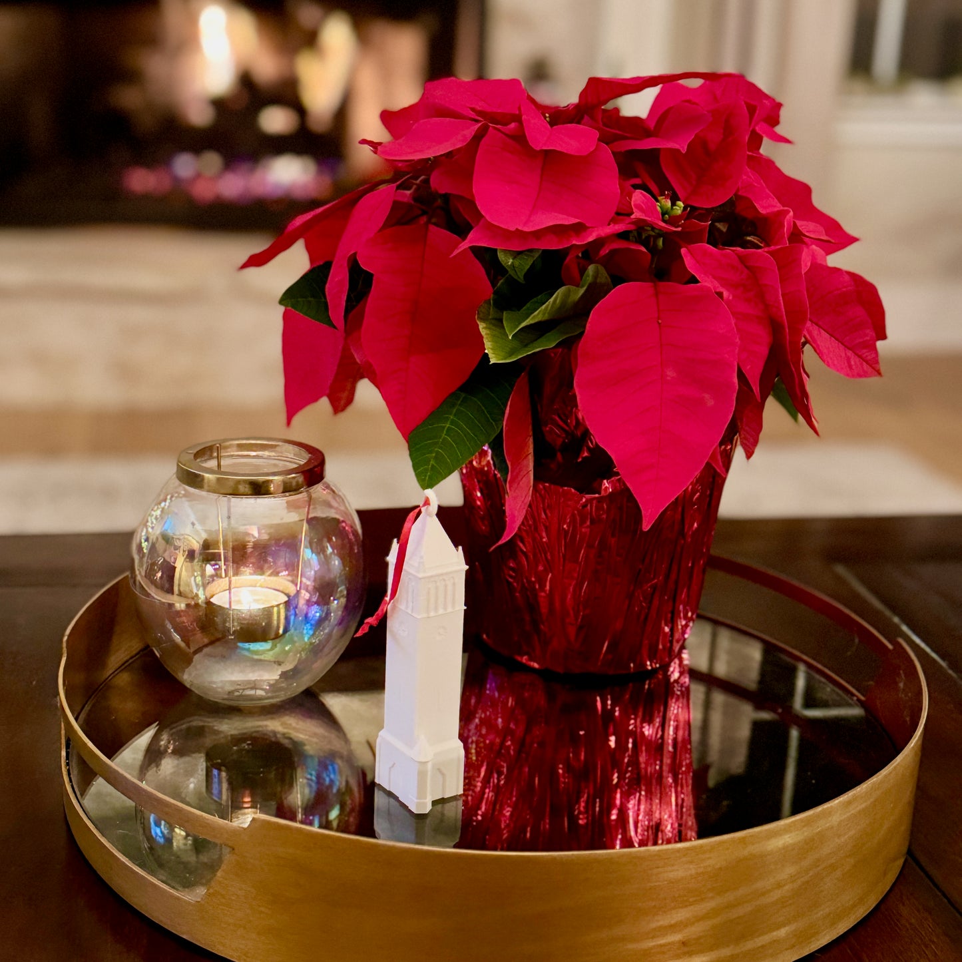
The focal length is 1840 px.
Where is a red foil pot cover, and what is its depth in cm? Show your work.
Pixel: (588, 572)
Endpoints: (469, 570), (704, 572)
Size in pixels = √((704 − 469)² + (572 − 570)²) = 235 px
Actual size ≈ 11.7 cm
Depth = focal length × actual size / size in pixels = 1840 × 11.7 / 235 = 91.6 cm
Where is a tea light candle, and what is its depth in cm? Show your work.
Pixel: (251, 607)
Endpoints: (208, 606), (293, 608)
Size in pixels = √((293 − 208)² + (608 − 606)²) = 85 px
Actual size ≈ 4.0 cm
Depth = focal length × actual size / size in pixels = 1840 × 4.0 / 85 = 86.6 cm
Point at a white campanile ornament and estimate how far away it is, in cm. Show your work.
Pixel: (423, 670)
Endpoints: (417, 811), (432, 490)
Size in pixels = √((432 − 417)² + (811 − 490)²) = 321 px
Actual size ≈ 14.0 cm
Depth = focal length × actual size / size in pixels = 1840 × 14.0 / 321 = 80.2 cm
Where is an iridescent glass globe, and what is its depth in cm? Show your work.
Pixel: (248, 570)
Endpoints: (244, 702), (254, 439)
Size in pixels = √((254 − 244)² + (702 − 439)²) = 263 px
Actual size ≈ 12.4 cm
Depth = focal length × actual size / size in pixels = 1840 × 12.4 / 263 = 86.8 cm
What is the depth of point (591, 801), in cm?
82.8
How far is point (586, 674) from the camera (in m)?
0.938
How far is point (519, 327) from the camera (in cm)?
78.1
